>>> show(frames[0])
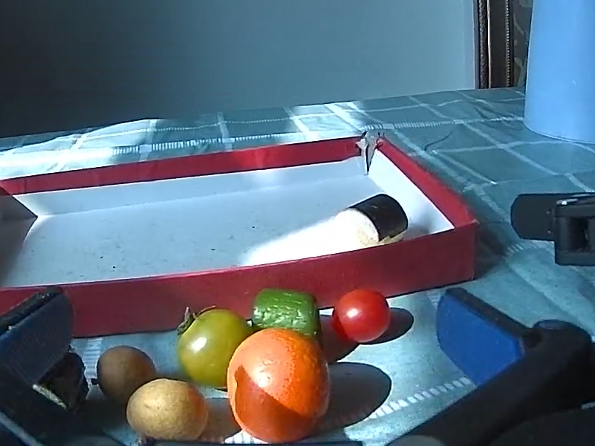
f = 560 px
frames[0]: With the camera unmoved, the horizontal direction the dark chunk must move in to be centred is right.
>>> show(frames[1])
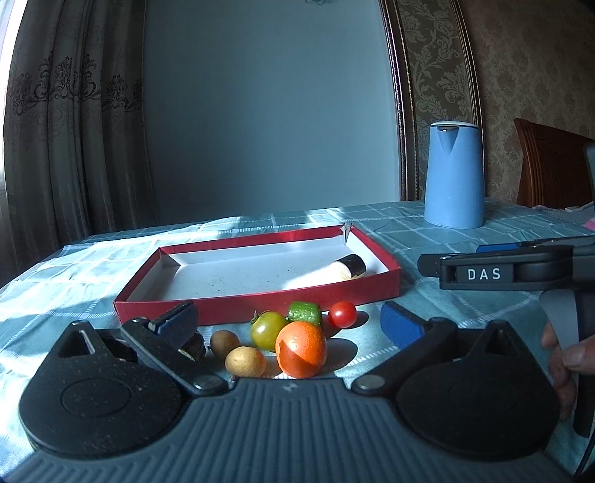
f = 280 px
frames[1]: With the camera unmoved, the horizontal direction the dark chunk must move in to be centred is right.
